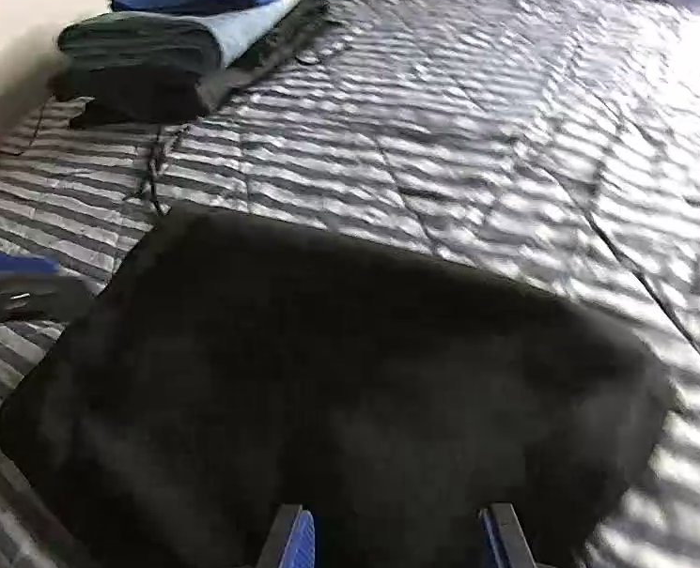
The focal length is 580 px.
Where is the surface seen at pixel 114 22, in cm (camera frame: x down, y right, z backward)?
(-25.8, -22.7, -48.6)

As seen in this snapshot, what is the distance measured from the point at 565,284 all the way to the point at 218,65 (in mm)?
355

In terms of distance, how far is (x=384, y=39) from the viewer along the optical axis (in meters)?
0.599

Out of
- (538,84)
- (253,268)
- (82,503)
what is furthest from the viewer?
(538,84)

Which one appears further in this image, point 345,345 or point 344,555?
point 345,345

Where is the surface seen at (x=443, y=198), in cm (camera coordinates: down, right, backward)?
(-5.4, 5.8, -35.6)

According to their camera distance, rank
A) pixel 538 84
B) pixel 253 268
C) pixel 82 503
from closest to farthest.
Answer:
pixel 82 503
pixel 253 268
pixel 538 84

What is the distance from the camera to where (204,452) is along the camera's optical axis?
22.2 centimetres

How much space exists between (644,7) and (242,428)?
0.715m

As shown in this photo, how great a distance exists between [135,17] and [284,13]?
0.140 m

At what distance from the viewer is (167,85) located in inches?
20.17

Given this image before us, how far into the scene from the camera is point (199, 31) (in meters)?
0.456

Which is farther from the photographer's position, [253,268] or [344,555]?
[253,268]

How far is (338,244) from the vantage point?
0.280m

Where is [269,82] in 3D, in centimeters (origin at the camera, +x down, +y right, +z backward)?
(-20.6, -8.3, -56.1)

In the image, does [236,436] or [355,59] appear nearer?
[236,436]

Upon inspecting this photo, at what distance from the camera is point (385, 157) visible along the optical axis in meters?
0.407

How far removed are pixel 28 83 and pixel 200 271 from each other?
0.654m

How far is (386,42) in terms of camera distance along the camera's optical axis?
594 mm

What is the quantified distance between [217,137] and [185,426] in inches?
12.74

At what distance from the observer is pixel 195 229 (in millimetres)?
312

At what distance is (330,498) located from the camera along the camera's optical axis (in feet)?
0.645

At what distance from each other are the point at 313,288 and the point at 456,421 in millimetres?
94
